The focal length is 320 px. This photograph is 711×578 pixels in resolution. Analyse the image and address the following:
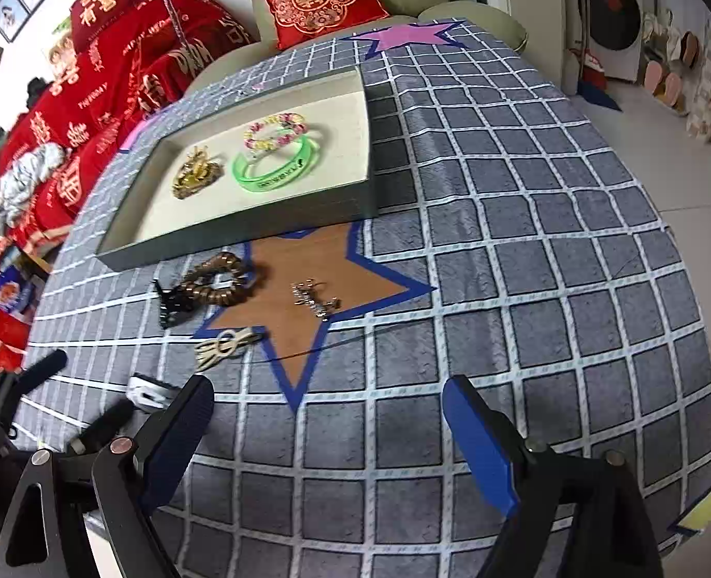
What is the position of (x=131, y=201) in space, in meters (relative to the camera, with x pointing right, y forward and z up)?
(-0.265, 0.303, 0.107)

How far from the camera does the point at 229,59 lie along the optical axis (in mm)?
770

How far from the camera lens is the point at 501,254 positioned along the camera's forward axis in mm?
181

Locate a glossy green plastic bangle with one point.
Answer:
[278, 165]

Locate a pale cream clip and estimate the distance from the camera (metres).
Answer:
[227,345], 0.196 metres

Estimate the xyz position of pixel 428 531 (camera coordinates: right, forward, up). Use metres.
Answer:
(0.039, 0.121, -0.118)

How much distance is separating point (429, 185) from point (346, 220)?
0.067 metres

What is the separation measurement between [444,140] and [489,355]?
18.2 cm

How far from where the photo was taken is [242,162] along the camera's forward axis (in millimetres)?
281

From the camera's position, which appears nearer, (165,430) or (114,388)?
(165,430)

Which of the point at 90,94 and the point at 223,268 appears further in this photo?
the point at 90,94

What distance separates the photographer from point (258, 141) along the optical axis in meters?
0.257

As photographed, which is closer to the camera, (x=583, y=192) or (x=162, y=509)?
(x=162, y=509)

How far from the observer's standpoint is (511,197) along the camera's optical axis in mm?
200

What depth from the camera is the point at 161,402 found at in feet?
0.605

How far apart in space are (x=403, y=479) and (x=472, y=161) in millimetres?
223

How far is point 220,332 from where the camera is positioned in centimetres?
20.5

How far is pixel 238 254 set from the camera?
237mm

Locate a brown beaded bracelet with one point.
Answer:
(221,280)

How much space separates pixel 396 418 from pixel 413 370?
0.027 m

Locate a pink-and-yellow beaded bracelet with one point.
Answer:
[276,129]
